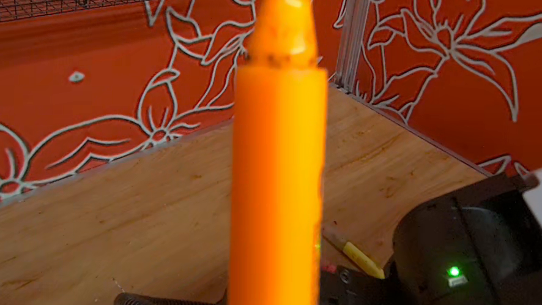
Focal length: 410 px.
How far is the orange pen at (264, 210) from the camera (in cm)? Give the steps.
Real size: about 1.4 cm
Edges: (230, 209), (322, 213)
Size in pixels = sqrt((322 - 230)^2 + (213 - 209)^2) = 92 px
Distance from the camera = focal length * real size / size in pixels = 410 * 1.4 / 92 = 6.2 cm
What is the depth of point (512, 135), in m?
0.717
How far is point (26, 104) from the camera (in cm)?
55.8
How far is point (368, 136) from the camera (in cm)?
75.8
